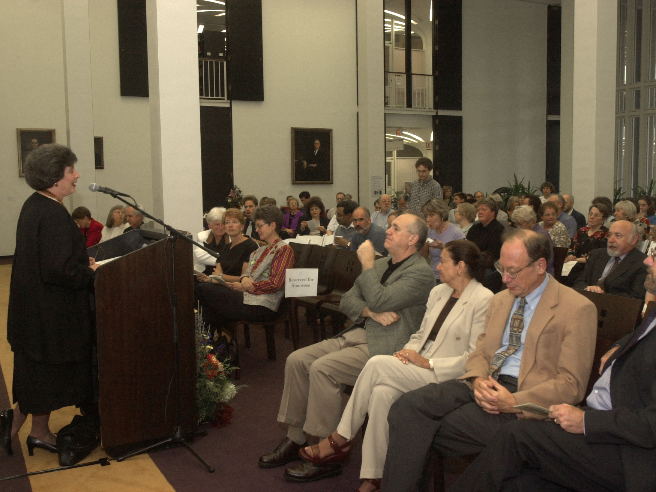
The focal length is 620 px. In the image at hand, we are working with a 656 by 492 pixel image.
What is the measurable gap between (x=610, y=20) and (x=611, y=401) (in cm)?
768

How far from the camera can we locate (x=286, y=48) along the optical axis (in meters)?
14.5

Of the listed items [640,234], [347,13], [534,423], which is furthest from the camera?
[347,13]

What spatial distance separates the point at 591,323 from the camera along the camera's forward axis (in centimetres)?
246

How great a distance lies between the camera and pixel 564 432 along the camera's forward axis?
2.18m

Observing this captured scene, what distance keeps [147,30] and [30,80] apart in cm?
938

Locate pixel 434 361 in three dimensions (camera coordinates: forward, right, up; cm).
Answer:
(289, 50, -54)

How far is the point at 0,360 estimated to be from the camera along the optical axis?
5351 millimetres

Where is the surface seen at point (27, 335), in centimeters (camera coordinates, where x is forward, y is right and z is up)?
(310, -151, -45)

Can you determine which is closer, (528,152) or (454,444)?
(454,444)

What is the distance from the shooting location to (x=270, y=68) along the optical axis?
47.2 ft

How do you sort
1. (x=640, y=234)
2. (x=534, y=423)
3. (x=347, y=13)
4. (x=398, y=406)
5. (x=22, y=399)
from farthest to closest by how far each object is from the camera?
(x=347, y=13), (x=640, y=234), (x=22, y=399), (x=398, y=406), (x=534, y=423)

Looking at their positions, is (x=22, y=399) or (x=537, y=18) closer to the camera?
(x=22, y=399)

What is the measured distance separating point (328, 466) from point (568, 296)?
143 centimetres

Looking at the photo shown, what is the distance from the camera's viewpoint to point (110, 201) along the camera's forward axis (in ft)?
44.2

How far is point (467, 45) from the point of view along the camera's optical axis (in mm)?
16131

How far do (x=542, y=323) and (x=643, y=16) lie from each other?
15333 mm

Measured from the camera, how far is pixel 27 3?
12.8 m

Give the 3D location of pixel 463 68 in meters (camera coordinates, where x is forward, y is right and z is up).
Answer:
(16.15, 3.55, 4.65)

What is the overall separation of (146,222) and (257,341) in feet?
7.36

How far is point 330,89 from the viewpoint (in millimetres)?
14984

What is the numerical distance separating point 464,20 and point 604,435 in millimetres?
15615

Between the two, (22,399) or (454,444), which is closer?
(454,444)
